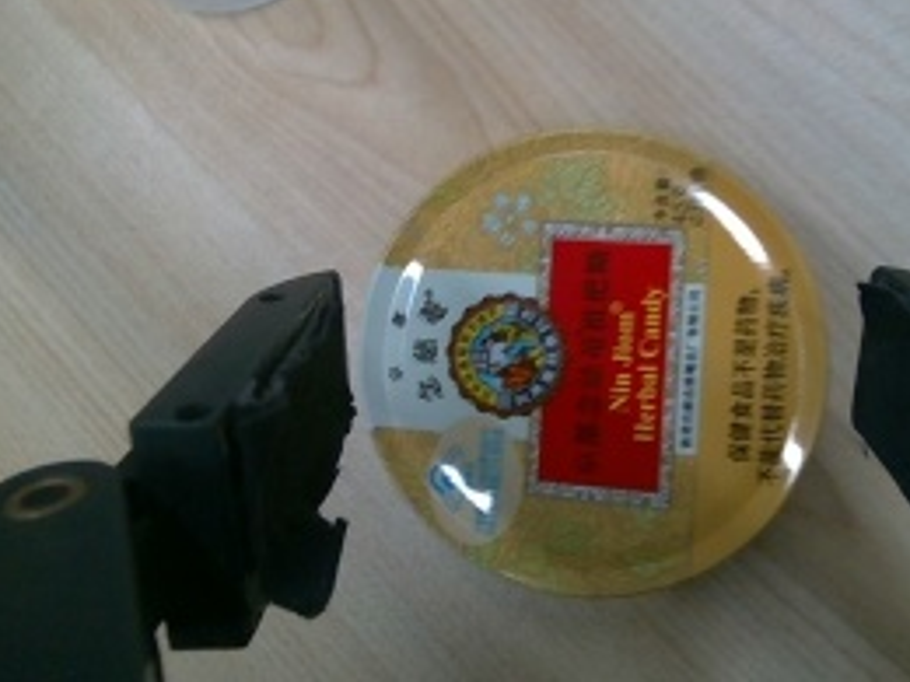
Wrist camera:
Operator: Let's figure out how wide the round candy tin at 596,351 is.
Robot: 6.8 cm
